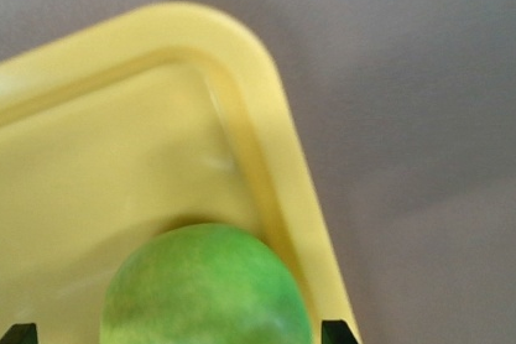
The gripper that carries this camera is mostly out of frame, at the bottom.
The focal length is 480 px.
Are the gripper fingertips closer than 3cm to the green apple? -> yes
